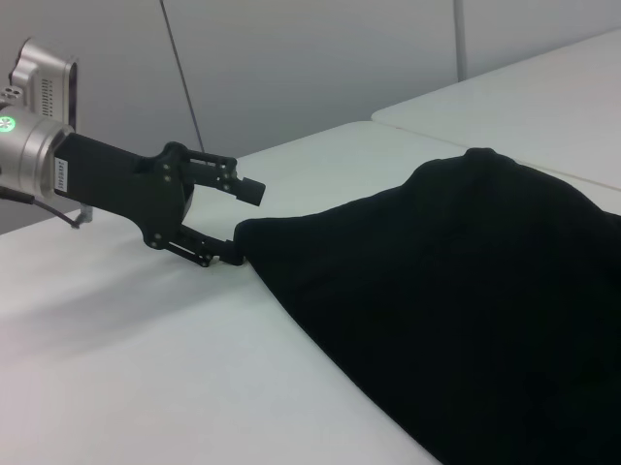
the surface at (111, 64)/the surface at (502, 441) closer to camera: the surface at (502, 441)
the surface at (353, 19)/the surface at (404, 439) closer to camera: the surface at (404, 439)
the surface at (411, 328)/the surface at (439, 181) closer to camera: the surface at (411, 328)
